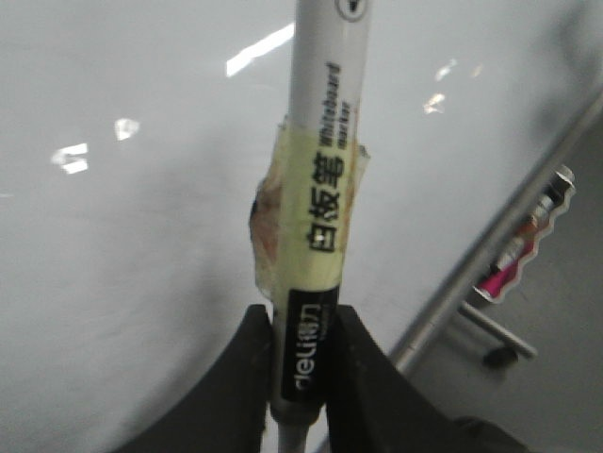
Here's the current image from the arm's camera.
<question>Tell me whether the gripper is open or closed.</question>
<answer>The gripper looks closed around the marker.</answer>
<question>Tell me how far into the scene the white marker at column 317, row 189 sits, measured from the camera. (Unit: m)</question>
<answer>It's about 0.093 m away.</answer>
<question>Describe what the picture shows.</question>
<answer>A close-up view shows dark gripper fingers holding a white marker with yellowish tape around it, in front of a glossy white surface, with a blurry grey area on the right.</answer>
<question>What depth does the camera see the spot at column 194, row 320 at, in m?</question>
<answer>Close to 0.168 m.</answer>
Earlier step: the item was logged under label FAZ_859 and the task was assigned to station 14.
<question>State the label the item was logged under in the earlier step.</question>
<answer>FAZ_859</answer>
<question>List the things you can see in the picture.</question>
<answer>A whiteboard marker, dark gripper fingers, a shiny white surface with a metallic-looking edge, and a blurry pink, white and black item in the background.</answer>
